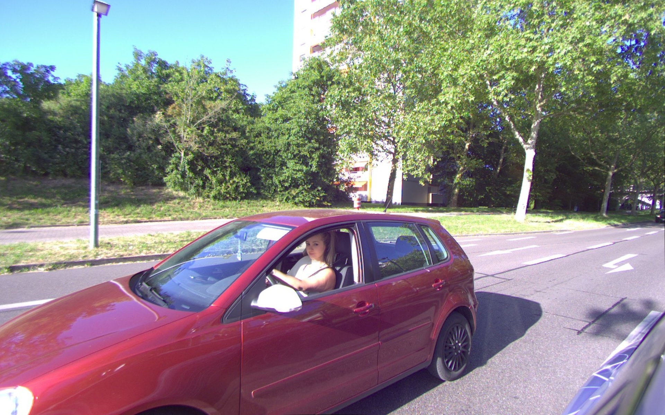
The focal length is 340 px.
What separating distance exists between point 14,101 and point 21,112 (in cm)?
57

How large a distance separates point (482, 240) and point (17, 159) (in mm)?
22345

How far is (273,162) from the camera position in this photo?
73.4 feet

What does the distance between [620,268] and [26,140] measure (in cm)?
2361

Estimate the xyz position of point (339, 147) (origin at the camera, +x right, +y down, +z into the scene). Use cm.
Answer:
(71, -334, 2131)

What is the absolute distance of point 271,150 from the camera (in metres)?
22.2

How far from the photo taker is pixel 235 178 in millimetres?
20236

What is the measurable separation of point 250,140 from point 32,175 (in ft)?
36.9

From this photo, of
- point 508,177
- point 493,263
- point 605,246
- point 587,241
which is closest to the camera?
point 493,263

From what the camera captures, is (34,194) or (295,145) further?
(295,145)

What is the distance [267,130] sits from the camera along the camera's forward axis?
2307 cm

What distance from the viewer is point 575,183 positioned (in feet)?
156

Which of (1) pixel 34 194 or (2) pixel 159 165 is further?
(2) pixel 159 165

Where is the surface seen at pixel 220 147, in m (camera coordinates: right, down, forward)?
(-6.67, -3.36, 21.40)

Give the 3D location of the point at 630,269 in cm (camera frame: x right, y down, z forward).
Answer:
(730, 152, 828)

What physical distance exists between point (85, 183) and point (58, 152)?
6.84ft

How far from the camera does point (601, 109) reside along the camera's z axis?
75.7ft

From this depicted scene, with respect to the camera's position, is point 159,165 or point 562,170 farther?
point 562,170

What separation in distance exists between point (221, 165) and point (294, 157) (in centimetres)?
468

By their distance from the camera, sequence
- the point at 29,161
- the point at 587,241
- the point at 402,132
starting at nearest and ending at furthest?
the point at 587,241 < the point at 29,161 < the point at 402,132

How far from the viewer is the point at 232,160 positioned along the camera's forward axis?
2118 cm

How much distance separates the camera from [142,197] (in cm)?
1754

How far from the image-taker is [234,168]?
69.2ft
